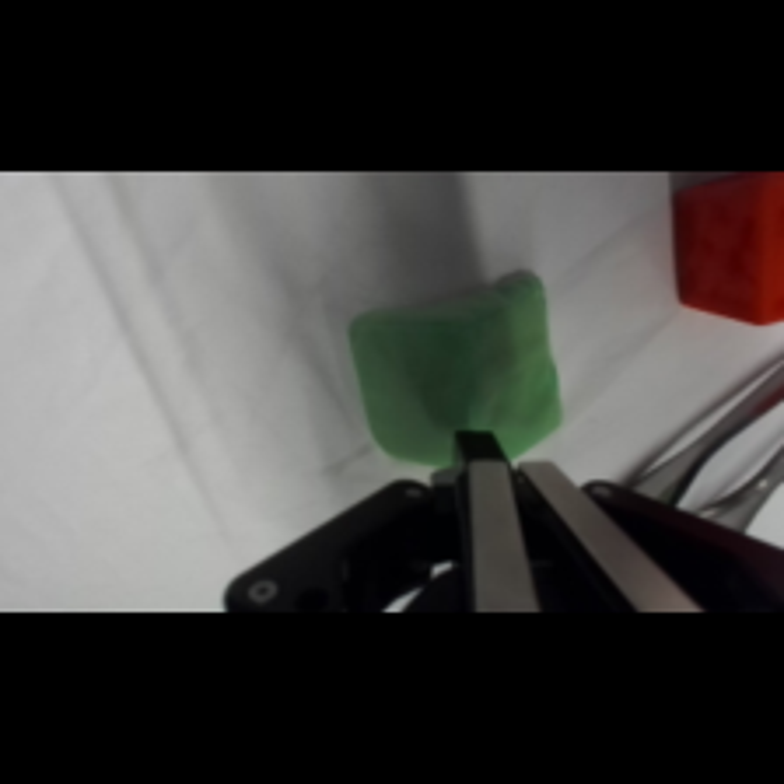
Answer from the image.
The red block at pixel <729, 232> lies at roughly 17cm from the camera.
